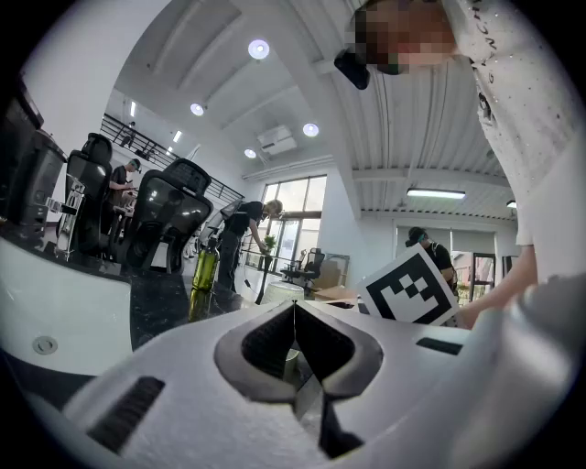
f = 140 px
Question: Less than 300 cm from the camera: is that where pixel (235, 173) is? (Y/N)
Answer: N

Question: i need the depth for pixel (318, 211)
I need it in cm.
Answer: 495 cm

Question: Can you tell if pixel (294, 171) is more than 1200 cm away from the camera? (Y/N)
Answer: N

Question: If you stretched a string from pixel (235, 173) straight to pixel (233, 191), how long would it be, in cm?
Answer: 88 cm

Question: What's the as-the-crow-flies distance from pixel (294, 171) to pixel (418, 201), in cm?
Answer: 463 cm

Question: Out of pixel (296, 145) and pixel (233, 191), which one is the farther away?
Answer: pixel (233, 191)

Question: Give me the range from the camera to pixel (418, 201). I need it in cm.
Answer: 307 cm

